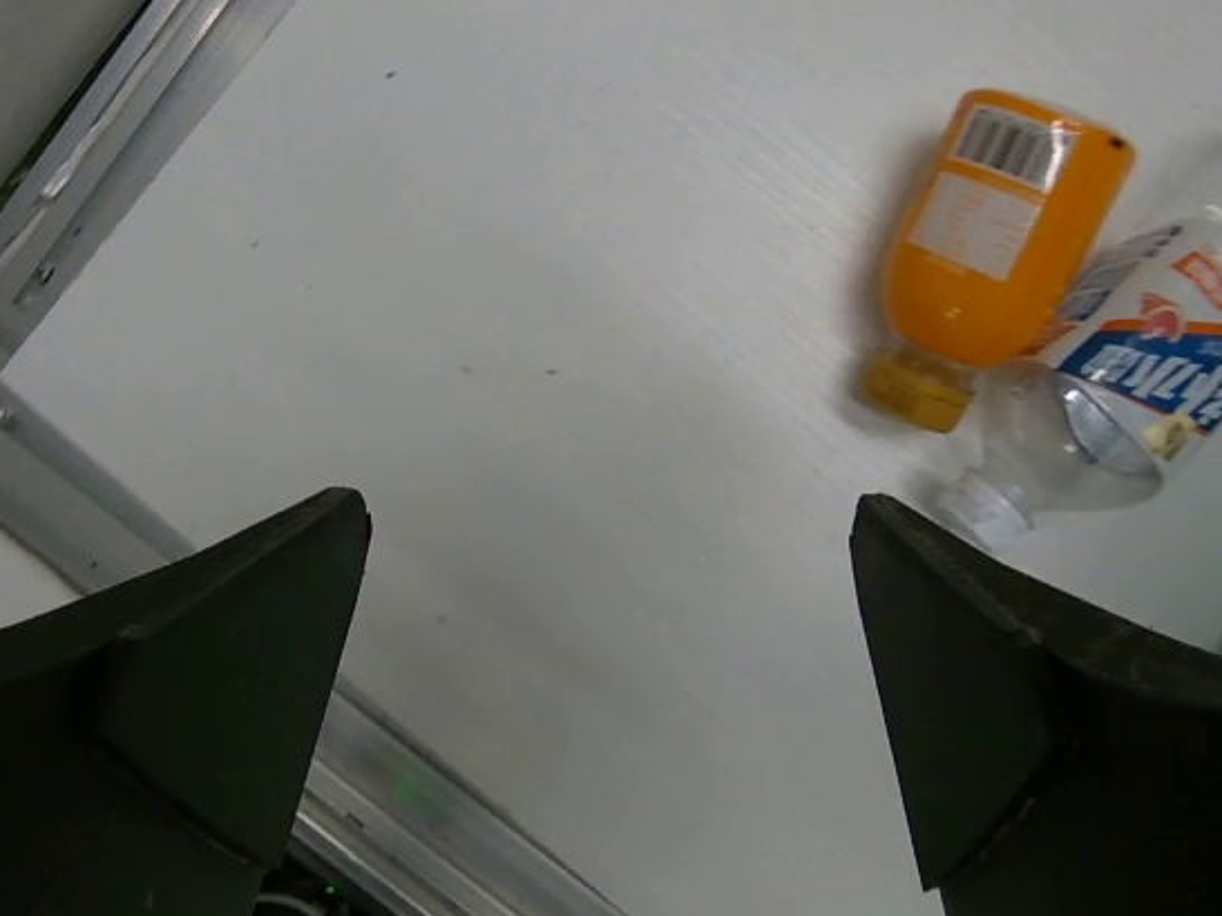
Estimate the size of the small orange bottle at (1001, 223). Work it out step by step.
True size: about 11.3 cm
Opposite edges: (908, 419), (1056, 111)
Size in pixels = sqrt((1056 - 908)^2 + (419 - 111)^2) = 342 px
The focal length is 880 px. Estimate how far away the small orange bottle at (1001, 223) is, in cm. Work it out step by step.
Depth = focal length * true size / size in pixels = 880 * 11.3 / 342 = 29.1 cm
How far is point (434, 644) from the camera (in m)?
0.367
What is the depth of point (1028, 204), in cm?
28.6
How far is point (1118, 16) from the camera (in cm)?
34.9
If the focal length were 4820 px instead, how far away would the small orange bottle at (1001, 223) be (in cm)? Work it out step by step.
Depth = focal length * true size / size in pixels = 4820 * 11.3 / 342 = 159.3 cm
